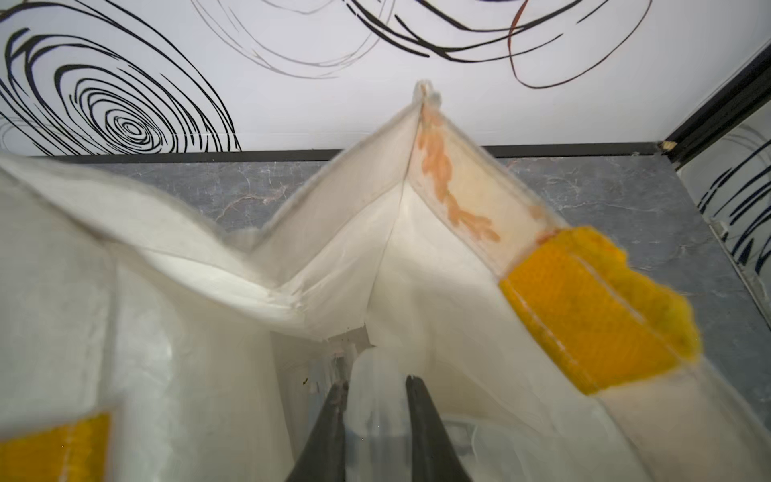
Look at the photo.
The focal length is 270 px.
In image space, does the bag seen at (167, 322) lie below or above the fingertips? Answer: Above
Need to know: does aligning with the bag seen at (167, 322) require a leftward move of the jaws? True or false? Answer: True
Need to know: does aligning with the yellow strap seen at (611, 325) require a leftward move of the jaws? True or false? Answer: False
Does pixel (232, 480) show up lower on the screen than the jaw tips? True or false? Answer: True
